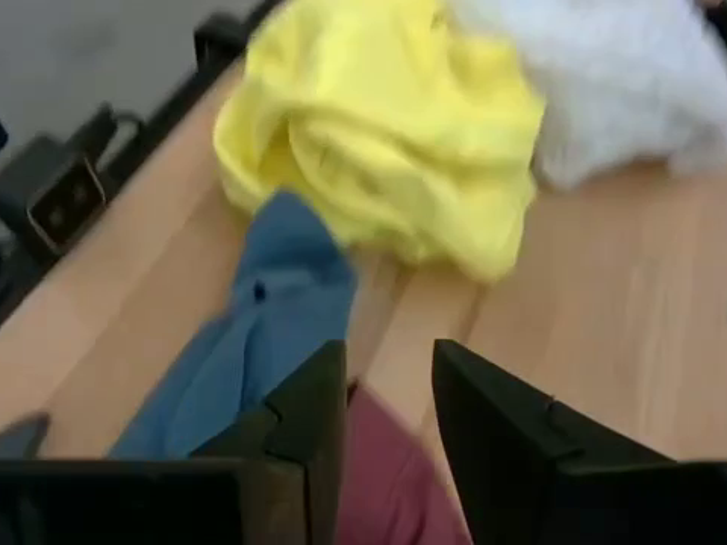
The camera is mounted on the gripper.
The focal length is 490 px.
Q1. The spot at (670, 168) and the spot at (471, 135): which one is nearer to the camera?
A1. The spot at (471, 135).

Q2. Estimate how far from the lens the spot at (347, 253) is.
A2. Approx. 31.1 centimeters.

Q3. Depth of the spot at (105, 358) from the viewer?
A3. Approx. 25.1 centimeters.

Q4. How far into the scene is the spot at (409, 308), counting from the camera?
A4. Approx. 30.5 centimeters.

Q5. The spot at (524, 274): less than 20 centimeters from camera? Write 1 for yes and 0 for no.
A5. 0

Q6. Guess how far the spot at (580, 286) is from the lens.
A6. Approx. 34.2 centimeters.

